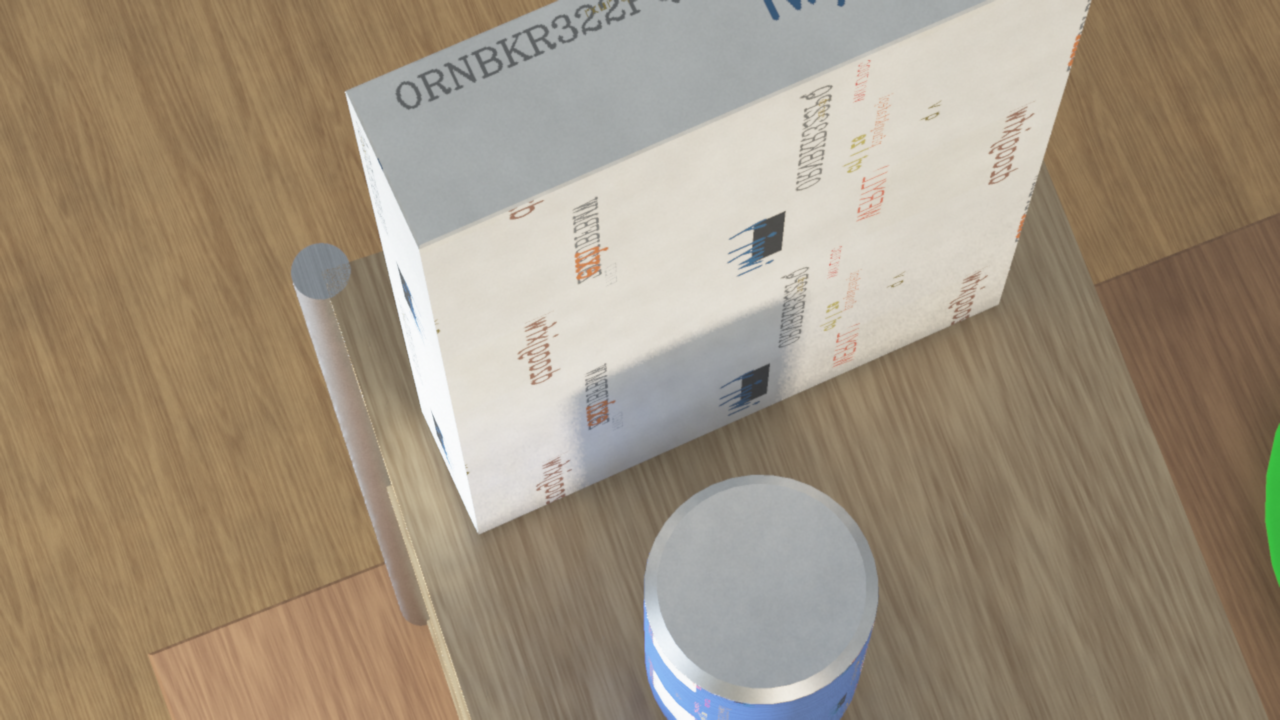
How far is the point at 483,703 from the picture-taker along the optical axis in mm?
1201

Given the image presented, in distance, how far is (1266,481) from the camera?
5.774ft

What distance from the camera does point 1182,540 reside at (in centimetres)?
121.6

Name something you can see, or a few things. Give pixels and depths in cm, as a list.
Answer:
- box [692,212]: 99.0 cm

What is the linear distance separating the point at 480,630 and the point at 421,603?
0.511 metres

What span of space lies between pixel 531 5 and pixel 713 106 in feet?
6.123

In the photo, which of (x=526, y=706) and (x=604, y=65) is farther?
(x=526, y=706)

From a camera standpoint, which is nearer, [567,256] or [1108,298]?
[567,256]

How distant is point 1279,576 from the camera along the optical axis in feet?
5.727

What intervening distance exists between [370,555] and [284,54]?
41.4 cm

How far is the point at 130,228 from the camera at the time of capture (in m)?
2.727

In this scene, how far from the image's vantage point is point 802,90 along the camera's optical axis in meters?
0.935

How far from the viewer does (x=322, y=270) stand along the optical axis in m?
1.246

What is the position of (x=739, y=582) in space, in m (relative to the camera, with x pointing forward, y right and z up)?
(1.100, 0.031, -0.070)

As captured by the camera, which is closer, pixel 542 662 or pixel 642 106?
pixel 642 106

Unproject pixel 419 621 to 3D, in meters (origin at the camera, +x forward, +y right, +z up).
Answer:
(1.752, -0.111, -0.131)

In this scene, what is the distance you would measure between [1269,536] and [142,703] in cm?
112.0

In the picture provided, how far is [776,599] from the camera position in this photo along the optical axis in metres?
1.098
